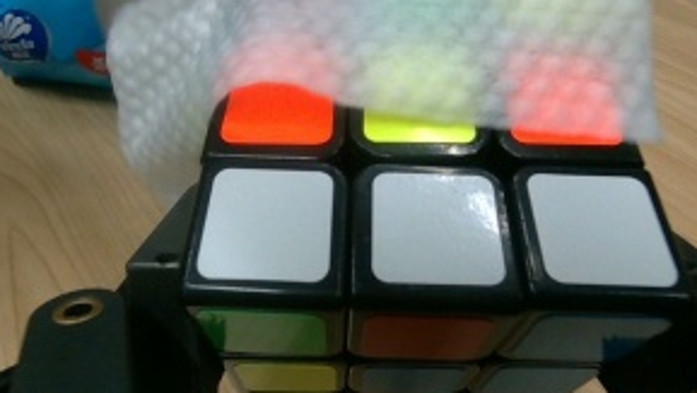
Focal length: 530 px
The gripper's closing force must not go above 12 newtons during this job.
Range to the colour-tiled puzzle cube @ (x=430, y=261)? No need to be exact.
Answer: I'd estimate 6 centimeters.
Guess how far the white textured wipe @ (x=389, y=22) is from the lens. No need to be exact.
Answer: It's 9 centimeters away.
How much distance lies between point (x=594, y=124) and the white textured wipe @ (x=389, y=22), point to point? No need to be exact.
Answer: 4 centimeters
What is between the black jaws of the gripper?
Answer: A black-framed cube with coloured tiles is between the gripper's jaws.
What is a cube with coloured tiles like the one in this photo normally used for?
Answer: It is a twisting puzzle that people solve by matching the colours on each side.
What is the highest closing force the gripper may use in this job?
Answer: The gripper may use a closing force of up to 12 newtons.
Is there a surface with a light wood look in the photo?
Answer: Yes, a light wood-look surface is visible in the background.
